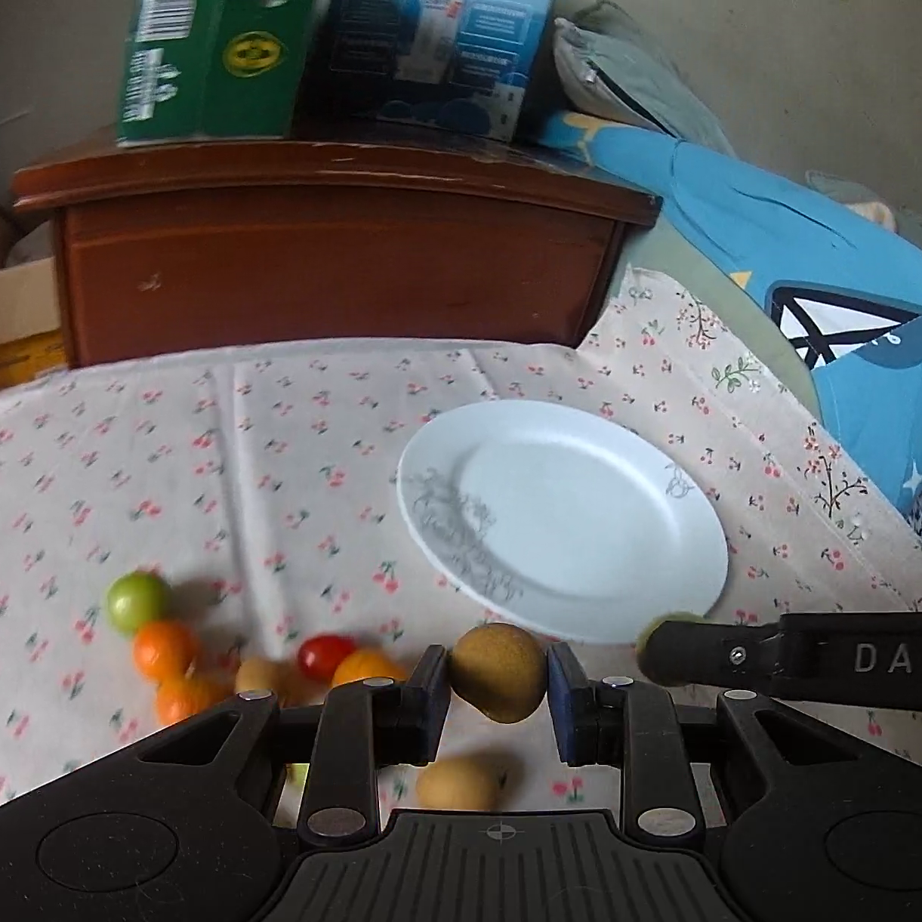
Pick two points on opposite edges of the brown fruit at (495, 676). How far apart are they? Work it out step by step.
True size ≈ 2.4 cm
Edge pixels: (474, 706), (528, 633)
Size in the image = √((528 − 474)² + (706 − 633)²) = 91 px
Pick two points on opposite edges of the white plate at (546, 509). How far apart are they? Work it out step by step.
True size ≈ 20.0 cm
Edge pixels: (402, 457), (722, 588)
Size in the image = √((722 − 402)² + (588 − 457)²) = 346 px
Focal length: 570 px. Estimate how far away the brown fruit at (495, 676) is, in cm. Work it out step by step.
Distance = focal length × true size ÷ size in the image = 570 × 2.4 ÷ 91 = 15.0 cm
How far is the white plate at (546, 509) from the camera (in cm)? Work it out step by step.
Distance = focal length × true size ÷ size in the image = 570 × 20.0 ÷ 346 = 32.9 cm
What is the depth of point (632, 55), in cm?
40.5
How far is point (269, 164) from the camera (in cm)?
27.6
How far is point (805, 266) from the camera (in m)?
0.317
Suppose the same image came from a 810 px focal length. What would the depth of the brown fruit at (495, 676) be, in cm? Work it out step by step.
Distance = focal length × true size ÷ size in the image = 810 × 2.4 ÷ 91 = 21.4 cm
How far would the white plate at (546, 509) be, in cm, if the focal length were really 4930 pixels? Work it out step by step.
Distance = focal length × true size ÷ size in the image = 4930 × 20.0 ÷ 346 = 285.0 cm
